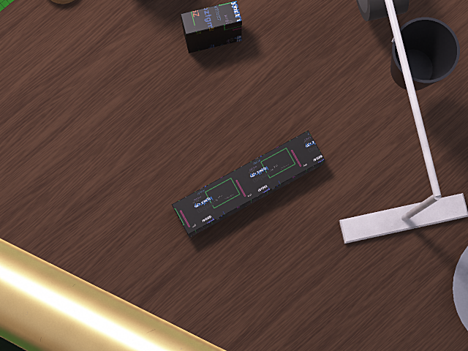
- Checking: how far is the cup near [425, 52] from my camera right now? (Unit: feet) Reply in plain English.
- It's about 4 ft away.
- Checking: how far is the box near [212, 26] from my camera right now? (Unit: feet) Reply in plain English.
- It's about 4 ft away.
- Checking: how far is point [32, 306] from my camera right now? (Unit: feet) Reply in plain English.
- It's about 2 ft away.
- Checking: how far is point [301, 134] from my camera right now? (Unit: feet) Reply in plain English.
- It's about 4 ft away.
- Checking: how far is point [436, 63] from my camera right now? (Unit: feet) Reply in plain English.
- It's about 4 ft away.
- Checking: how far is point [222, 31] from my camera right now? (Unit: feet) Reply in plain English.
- It's about 4 ft away.
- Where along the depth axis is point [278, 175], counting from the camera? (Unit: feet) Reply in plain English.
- It's roughly 4 ft from the lens.
